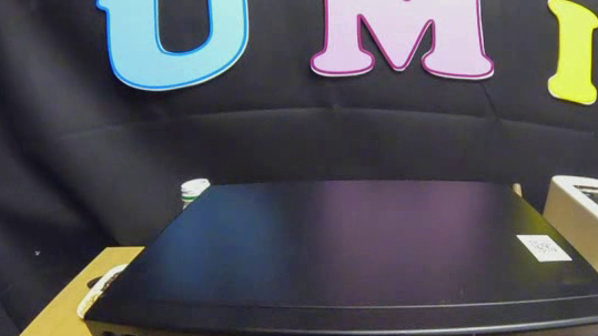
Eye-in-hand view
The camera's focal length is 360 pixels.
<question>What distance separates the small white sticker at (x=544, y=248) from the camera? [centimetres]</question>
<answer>21 cm</answer>
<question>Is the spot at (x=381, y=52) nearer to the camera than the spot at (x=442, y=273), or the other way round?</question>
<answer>The spot at (x=442, y=273)</answer>
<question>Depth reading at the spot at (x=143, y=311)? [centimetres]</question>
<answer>18 cm</answer>
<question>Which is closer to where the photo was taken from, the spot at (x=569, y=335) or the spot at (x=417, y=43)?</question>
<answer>The spot at (x=569, y=335)</answer>
